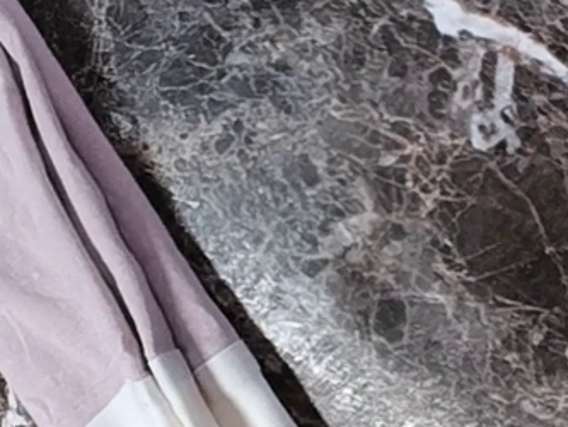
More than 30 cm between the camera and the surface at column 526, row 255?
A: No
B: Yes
A: No
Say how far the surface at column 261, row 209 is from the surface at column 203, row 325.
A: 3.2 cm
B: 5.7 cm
A: 3.2 cm
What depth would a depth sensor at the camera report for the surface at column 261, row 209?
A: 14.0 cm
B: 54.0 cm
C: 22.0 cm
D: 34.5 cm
A: 14.0 cm
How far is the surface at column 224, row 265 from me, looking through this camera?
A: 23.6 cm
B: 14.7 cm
B: 14.7 cm
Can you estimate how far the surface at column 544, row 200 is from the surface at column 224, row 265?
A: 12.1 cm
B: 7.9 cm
B: 7.9 cm
